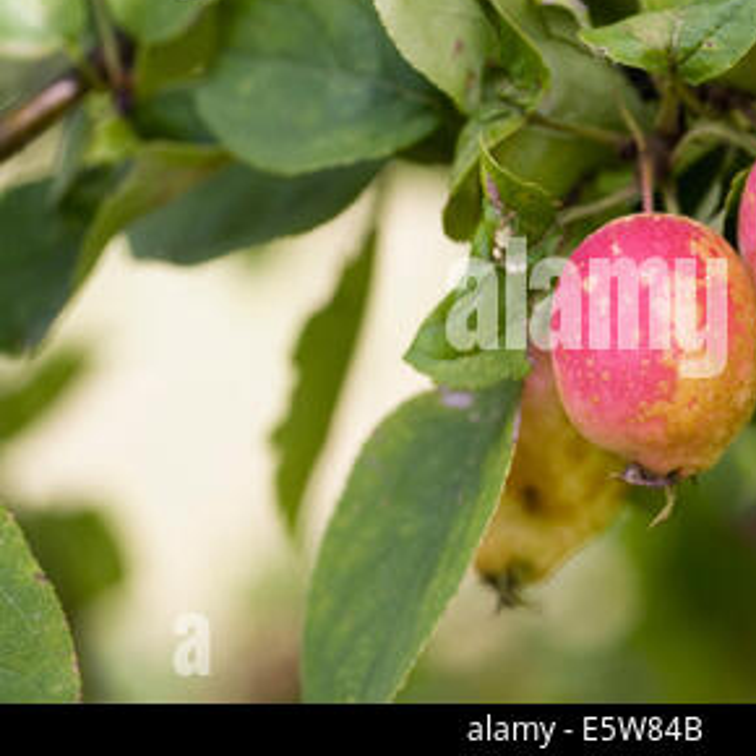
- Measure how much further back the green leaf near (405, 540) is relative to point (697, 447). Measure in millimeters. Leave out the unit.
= 51
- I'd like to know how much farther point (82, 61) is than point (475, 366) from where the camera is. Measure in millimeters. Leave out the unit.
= 76
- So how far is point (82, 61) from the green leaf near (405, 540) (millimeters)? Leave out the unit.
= 100
